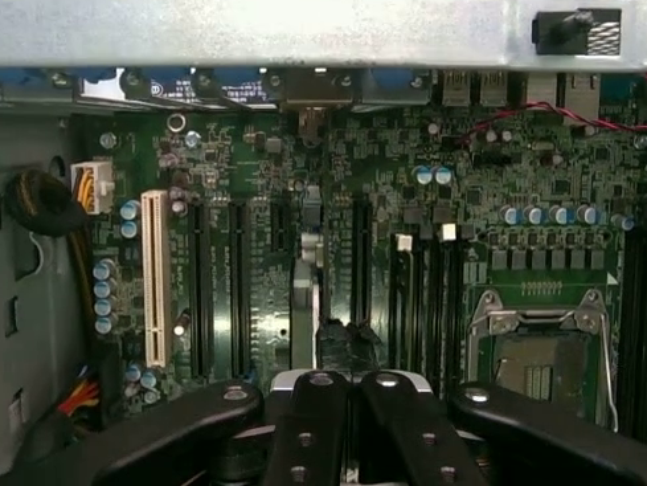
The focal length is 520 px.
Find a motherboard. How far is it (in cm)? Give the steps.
Location: (445, 240)
Edges: (94, 288), (624, 249)
Size in the image = sqrt((624 - 94)^2 + (288 - 249)^2) = 531 px
Actual size: about 27.3 cm
Depth = focal length * actual size / size in the image = 520 * 27.3 / 531 = 26.7 cm
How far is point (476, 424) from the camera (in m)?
0.096
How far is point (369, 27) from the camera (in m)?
0.109
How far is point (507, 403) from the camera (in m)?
0.099
